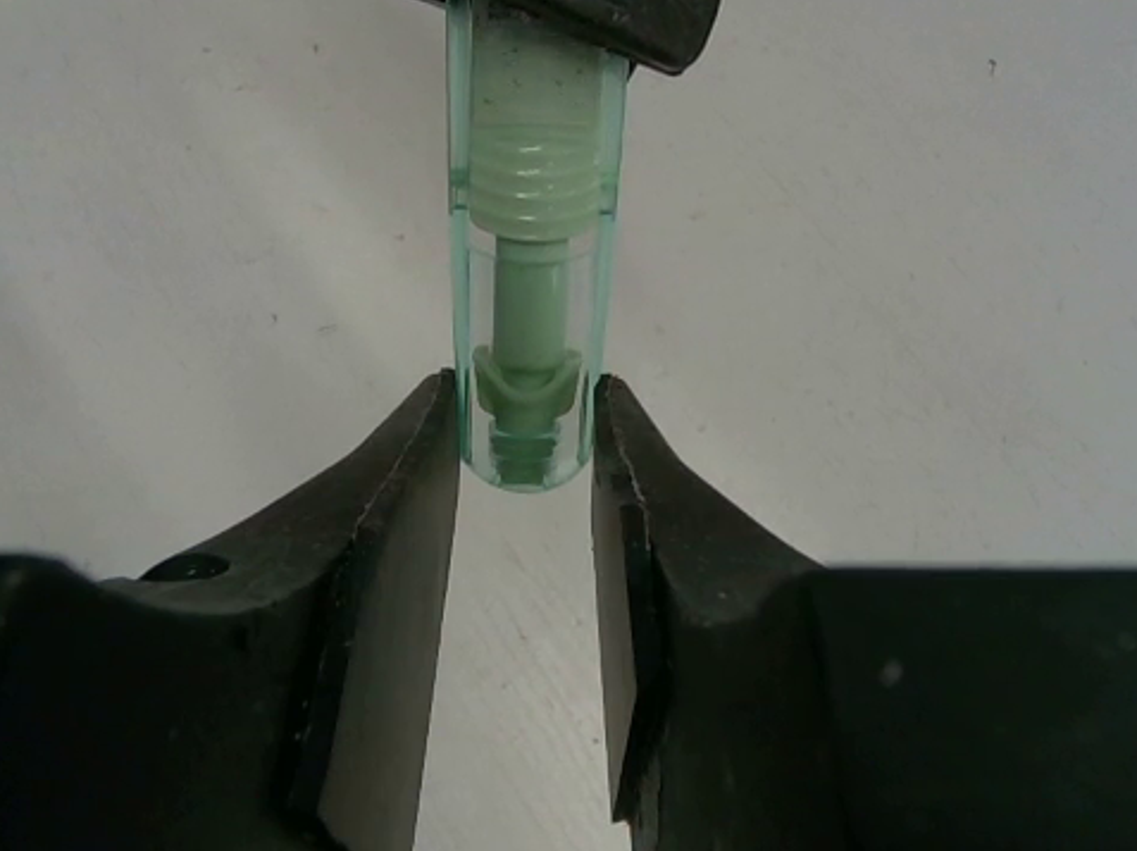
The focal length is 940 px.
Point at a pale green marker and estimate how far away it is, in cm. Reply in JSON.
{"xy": [535, 98], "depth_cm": 13.0}
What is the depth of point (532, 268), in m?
0.139
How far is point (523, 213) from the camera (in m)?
0.134
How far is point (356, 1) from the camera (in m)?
0.398
